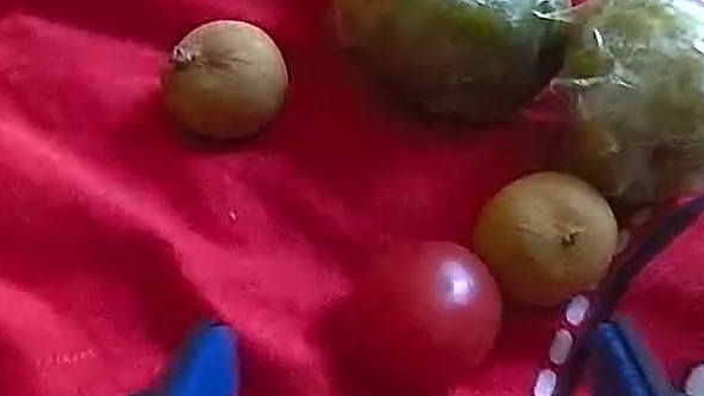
**An arrow drawn on the photo from the yellow round fruit at <542, 232> to the red tomato at <424, 307> points which way horizontally, left or right?**
left

**If the robot kept only the right half of the image, would the yellow round fruit at <542, 232> still be visible?**
yes

